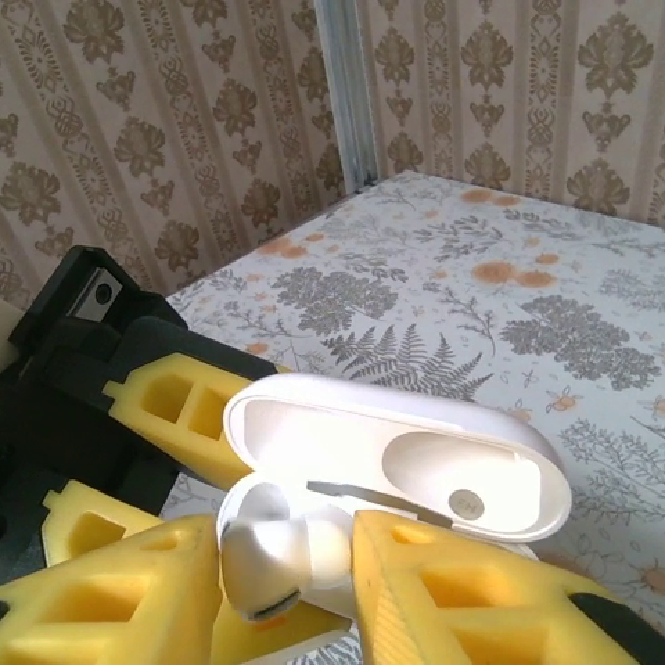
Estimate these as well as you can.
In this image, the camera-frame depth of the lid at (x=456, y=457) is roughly 8.8 centimeters.
